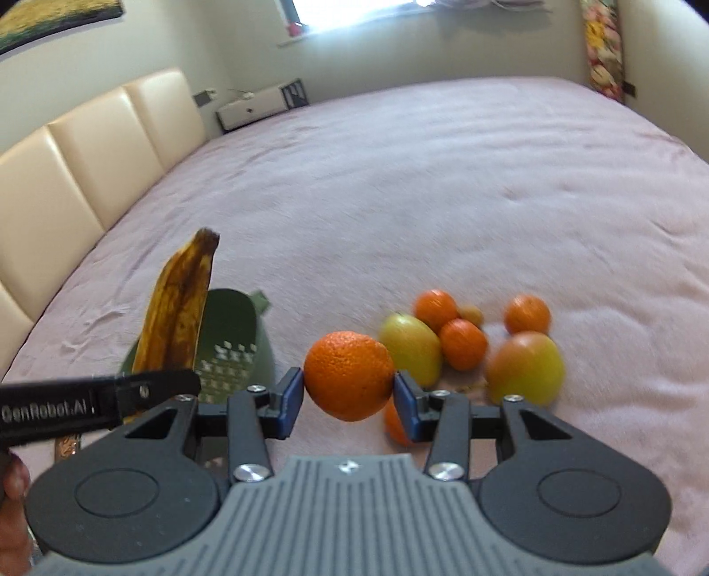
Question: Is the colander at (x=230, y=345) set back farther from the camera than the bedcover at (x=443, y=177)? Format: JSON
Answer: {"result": false}

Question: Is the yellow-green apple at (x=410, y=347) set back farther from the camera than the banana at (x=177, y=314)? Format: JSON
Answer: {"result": true}

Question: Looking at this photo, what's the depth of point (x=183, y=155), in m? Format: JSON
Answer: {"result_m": 1.430}

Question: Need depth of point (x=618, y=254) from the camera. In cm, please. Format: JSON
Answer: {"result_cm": 31.5}

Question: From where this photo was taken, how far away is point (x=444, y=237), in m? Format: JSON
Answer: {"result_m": 0.432}

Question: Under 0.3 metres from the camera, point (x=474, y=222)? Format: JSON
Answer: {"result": false}

